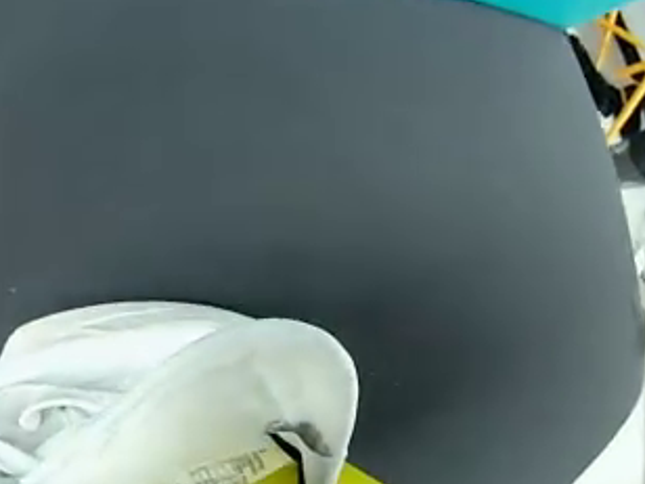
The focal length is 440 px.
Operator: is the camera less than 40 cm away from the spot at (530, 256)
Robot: Yes
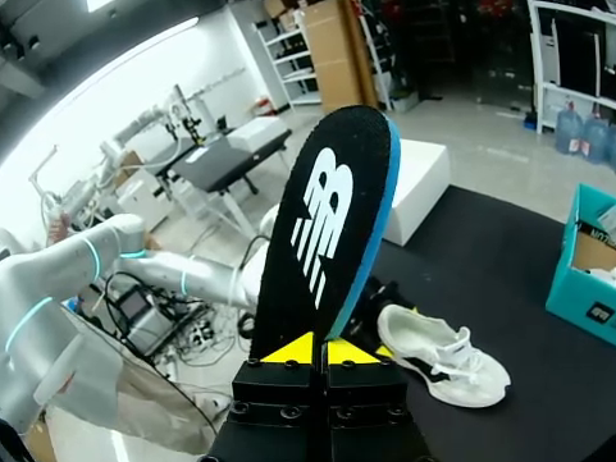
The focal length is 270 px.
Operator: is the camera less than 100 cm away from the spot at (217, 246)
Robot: No
